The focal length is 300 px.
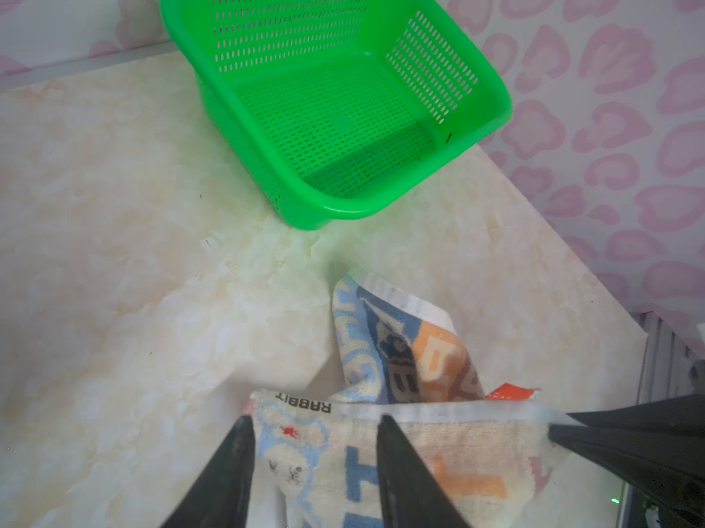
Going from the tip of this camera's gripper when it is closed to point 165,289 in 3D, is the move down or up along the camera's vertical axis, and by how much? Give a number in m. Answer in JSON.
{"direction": "up", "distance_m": 0.030}

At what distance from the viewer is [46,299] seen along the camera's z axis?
0.630 feet

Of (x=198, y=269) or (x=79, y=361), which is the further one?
(x=198, y=269)

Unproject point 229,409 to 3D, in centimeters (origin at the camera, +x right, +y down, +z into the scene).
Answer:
(-9.9, 10.9, 22.5)

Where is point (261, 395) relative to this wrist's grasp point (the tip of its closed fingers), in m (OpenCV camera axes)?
(-0.058, 0.043, 0.125)

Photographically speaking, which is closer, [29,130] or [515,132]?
[29,130]

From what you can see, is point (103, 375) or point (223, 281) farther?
point (223, 281)

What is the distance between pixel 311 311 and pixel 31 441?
21.5 centimetres

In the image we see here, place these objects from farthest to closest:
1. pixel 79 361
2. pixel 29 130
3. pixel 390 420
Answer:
pixel 29 130, pixel 79 361, pixel 390 420

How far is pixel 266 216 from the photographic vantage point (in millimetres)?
301

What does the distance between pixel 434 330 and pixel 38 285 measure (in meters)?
0.309

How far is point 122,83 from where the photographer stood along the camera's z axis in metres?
0.279

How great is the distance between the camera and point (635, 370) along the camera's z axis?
0.483m

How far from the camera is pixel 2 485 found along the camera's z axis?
0.153m

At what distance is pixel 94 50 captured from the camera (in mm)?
291

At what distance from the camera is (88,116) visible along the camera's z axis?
0.827ft

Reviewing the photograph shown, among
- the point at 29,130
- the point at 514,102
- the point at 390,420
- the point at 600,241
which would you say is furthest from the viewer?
the point at 600,241

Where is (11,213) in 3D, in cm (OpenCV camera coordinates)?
(-26.8, -3.7, 19.9)

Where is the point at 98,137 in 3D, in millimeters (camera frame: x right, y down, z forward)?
(-240, -112, 250)

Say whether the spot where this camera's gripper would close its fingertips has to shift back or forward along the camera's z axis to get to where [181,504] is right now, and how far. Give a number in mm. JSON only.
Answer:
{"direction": "back", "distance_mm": 35}

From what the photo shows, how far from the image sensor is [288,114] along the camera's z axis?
355mm

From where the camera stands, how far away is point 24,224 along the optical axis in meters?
0.201

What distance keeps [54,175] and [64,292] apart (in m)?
0.101

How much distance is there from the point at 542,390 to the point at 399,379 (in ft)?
0.721

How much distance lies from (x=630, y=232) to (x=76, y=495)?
747 millimetres

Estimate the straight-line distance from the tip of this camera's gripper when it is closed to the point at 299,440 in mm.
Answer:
133

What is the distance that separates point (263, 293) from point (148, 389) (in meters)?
0.114
